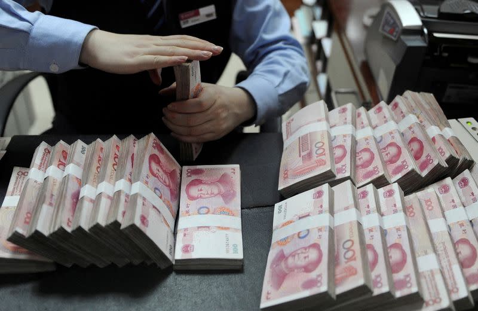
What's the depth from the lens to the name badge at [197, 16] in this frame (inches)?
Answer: approx. 45 in
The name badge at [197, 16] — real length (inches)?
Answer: approx. 3 in
